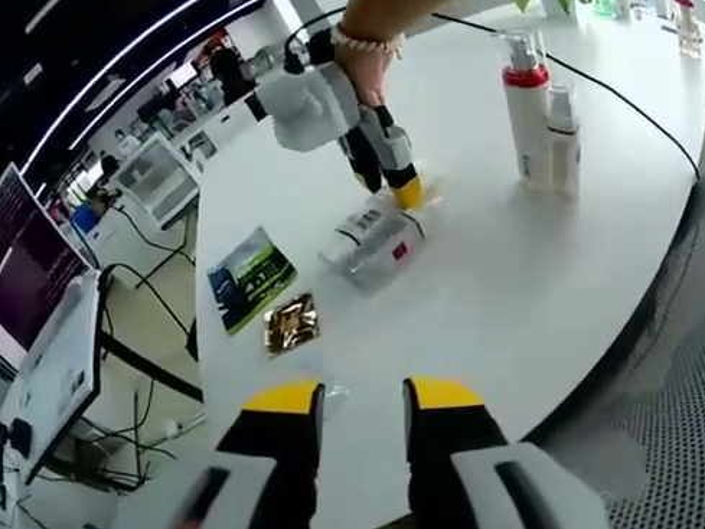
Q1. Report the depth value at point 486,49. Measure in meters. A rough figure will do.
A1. 0.61 meters

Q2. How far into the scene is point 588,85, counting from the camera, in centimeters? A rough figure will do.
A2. 34 centimeters

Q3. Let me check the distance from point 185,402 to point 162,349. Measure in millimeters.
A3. 575 millimeters

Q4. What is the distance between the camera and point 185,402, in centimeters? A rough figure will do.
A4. 130 centimeters

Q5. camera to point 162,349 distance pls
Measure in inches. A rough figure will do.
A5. 67 inches

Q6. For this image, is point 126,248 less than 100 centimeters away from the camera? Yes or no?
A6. no

